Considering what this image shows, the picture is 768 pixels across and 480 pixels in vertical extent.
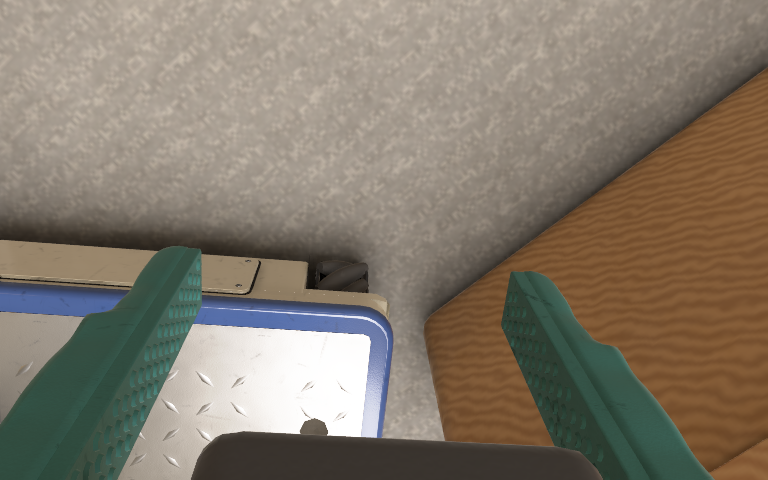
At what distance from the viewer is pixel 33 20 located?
0.551 metres

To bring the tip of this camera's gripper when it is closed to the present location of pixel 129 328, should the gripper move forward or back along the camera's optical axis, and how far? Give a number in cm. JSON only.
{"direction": "back", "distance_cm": 4.8}

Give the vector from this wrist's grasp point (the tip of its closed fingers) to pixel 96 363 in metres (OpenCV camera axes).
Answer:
(-0.042, 0.008, -0.060)

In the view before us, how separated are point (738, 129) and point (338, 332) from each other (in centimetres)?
37.9

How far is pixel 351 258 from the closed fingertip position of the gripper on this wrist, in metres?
0.480

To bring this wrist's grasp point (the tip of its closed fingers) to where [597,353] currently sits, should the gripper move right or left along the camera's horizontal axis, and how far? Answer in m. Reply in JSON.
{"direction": "right", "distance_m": 0.051}

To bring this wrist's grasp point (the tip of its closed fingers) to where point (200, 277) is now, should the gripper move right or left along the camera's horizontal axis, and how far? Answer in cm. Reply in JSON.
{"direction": "left", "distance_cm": 3.9}

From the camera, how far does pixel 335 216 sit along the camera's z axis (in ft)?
2.068

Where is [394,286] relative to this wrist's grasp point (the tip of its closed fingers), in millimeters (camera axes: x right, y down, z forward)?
(18, 36, 494)

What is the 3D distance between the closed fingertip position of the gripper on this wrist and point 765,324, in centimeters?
30.8

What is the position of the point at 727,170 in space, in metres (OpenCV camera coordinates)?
(0.275, -0.056, 0.503)

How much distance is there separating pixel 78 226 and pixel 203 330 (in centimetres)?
22.4

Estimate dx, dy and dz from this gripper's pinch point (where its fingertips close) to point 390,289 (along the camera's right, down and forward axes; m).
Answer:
(0.014, 0.039, 0.495)

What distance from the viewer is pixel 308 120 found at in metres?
0.594

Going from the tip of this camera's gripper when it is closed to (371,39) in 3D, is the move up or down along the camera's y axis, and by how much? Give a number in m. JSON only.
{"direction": "up", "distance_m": 0.194}

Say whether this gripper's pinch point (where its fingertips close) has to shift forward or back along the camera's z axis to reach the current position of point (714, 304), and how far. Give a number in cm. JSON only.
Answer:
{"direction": "forward", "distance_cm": 23.8}

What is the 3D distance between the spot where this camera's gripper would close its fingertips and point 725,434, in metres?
0.266

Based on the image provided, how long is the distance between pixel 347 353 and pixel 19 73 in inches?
15.31

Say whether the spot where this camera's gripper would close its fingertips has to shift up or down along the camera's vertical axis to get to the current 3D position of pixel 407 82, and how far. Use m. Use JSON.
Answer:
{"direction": "up", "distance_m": 0.159}

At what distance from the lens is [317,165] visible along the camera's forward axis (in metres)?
0.610
